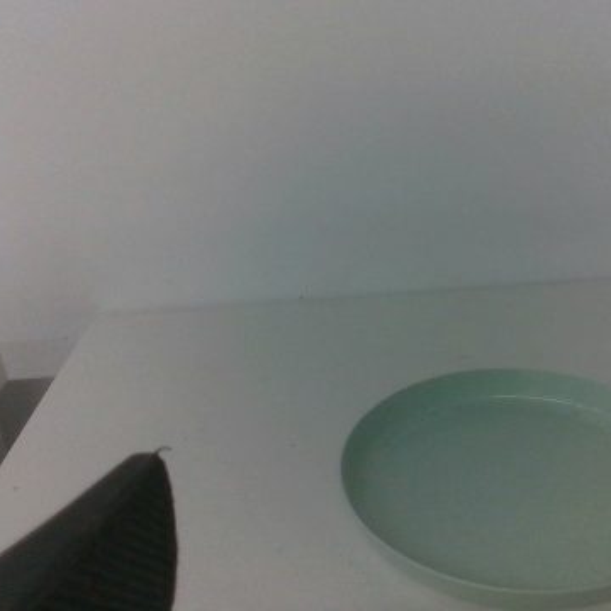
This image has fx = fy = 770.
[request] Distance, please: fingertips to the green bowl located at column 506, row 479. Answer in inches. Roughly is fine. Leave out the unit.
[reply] 12
